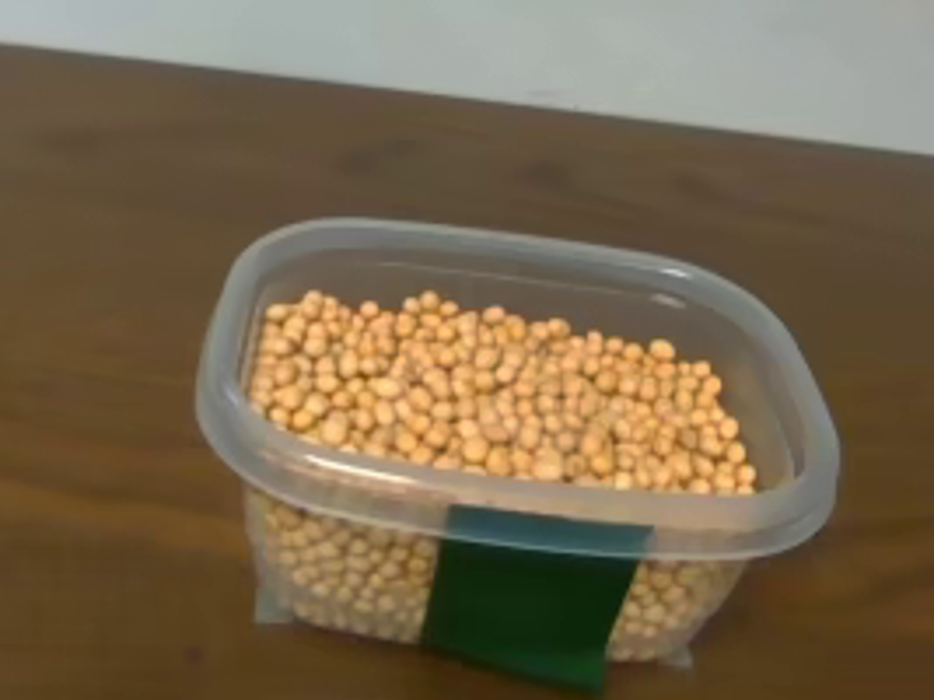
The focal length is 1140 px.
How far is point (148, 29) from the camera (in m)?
0.614
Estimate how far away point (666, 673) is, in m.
0.306
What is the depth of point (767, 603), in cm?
33.4
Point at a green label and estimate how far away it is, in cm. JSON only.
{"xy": [522, 614], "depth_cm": 27.9}
